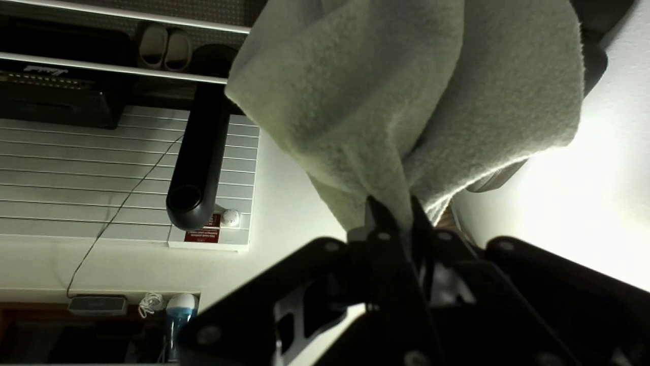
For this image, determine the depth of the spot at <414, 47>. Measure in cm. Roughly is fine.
15
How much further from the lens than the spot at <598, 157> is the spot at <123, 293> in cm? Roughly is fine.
28
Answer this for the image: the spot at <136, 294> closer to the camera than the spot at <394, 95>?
no
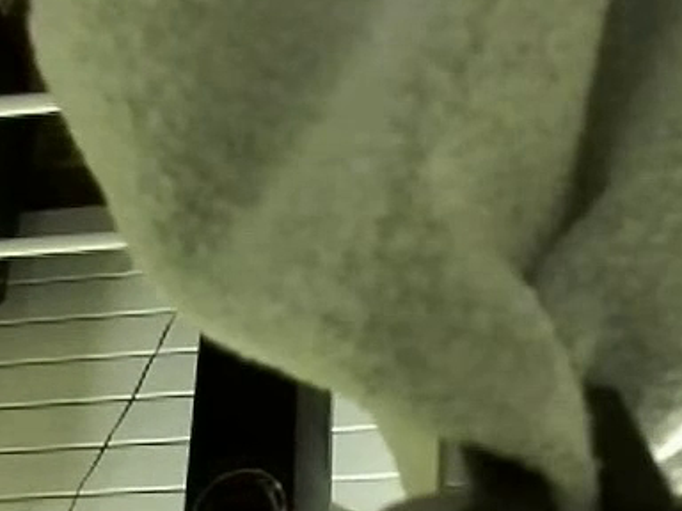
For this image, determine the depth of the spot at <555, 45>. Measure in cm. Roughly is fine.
15
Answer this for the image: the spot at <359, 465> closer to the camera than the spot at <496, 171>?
no
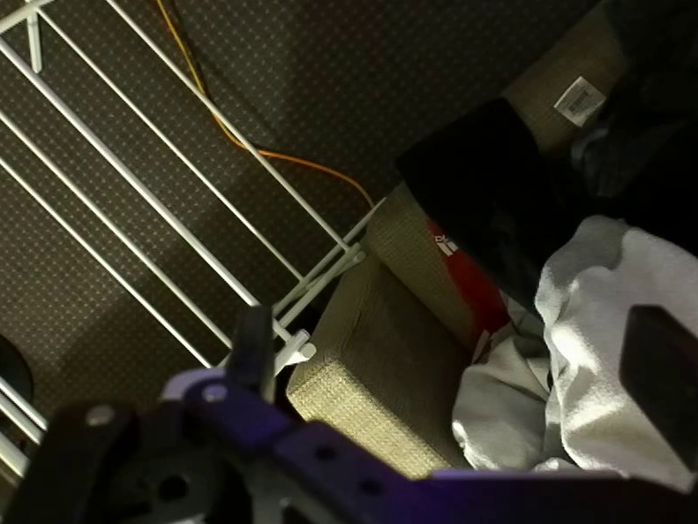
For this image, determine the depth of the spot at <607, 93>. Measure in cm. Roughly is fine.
76
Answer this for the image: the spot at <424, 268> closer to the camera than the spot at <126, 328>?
yes
